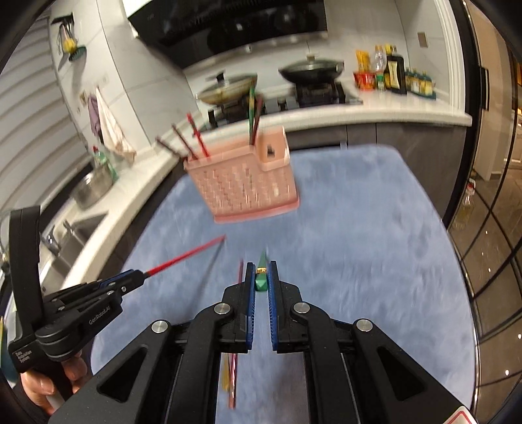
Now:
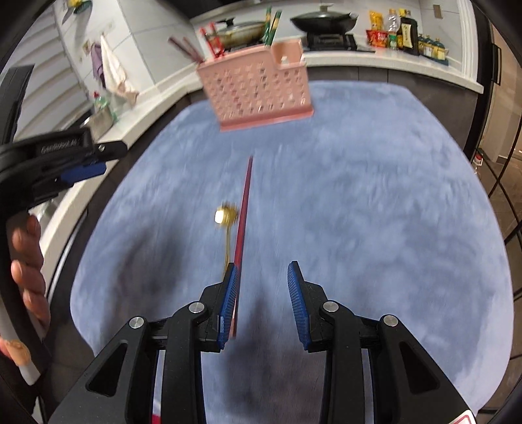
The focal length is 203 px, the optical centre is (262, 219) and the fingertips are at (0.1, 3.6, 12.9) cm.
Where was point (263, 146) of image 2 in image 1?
[252, 247]
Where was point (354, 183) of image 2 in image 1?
[328, 291]
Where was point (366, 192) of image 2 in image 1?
[338, 300]
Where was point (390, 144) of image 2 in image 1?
[369, 238]
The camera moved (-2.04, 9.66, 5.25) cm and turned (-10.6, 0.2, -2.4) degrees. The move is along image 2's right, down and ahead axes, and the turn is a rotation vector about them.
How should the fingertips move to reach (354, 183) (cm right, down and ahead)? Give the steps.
Match in image 1: (328, 291)
Lens distortion: too large to triangulate
Depth by eye: about 21.9 cm
Right of the camera: about 10.9 cm
Down from the camera: about -4.3 cm
Offset = (right, down, depth) - fingertips = (10.9, -4.3, 21.9) - (0.1, 3.6, 12.9) = (10.8, -7.9, 9.0) cm
Between the fingers? no
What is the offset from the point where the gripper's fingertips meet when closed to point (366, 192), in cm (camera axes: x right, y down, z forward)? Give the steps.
Match in image 1: (338, 300)
Lens distortion: too large to triangulate
Depth by eye: about 20.7 cm
Right of the camera: about 11.9 cm
Down from the camera: about -3.1 cm
Offset = (right, down, depth) - fingertips = (11.9, -3.1, 20.7) - (0.1, 3.6, 12.9) = (11.8, -6.7, 7.8) cm
Between the fingers? no
